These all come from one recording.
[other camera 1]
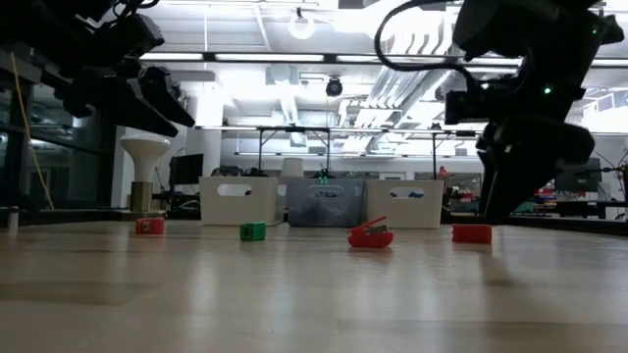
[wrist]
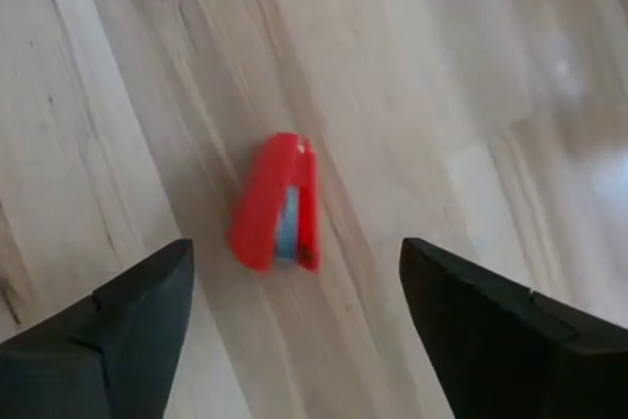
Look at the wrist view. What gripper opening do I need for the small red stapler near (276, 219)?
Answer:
approx. 2.3 cm
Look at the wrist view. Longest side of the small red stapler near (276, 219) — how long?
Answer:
approx. 3.7 cm
